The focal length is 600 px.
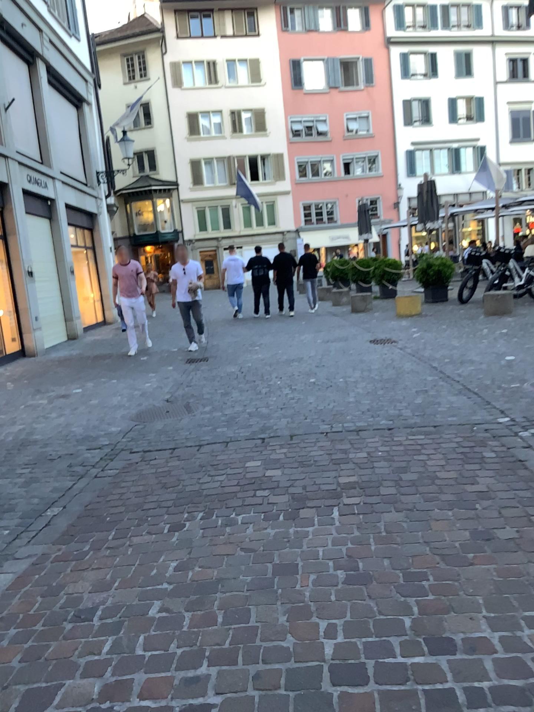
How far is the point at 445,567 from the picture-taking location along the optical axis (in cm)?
230

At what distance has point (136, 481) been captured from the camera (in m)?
3.75

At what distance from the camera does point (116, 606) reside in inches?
90.8

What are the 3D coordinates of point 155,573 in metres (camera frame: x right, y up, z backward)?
(-0.47, -0.95, -2.53)

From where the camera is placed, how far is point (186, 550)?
8.84 feet

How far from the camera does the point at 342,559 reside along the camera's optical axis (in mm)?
2445

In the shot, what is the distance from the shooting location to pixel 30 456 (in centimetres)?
453

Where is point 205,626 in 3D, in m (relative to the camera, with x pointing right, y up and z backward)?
(-0.21, -0.98, -2.10)

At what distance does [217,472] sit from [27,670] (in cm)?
181

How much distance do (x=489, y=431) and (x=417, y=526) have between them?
1.53 metres

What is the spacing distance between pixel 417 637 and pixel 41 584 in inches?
63.3

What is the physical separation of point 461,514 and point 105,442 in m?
2.93

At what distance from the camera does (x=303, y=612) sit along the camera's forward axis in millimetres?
2100

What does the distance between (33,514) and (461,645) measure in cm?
249

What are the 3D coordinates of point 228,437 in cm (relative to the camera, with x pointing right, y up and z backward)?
(-28, -66, -446)

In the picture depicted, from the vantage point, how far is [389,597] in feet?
6.99

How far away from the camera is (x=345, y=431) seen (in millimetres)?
4262
